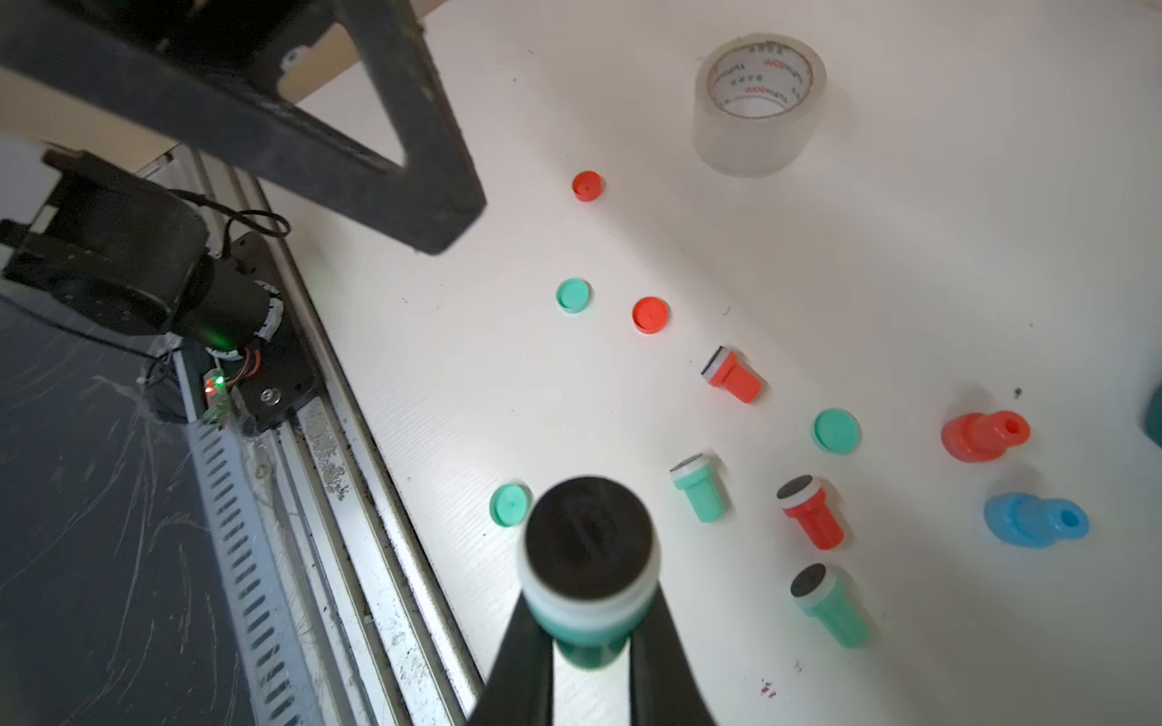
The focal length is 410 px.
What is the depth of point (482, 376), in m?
0.322
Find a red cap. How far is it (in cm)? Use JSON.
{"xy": [587, 183], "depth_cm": 37.0}
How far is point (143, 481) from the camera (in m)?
0.343
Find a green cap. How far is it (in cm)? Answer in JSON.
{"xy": [837, 427], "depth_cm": 26.5}
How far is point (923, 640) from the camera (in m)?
0.222
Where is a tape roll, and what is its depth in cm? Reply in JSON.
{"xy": [760, 81], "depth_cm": 35.1}
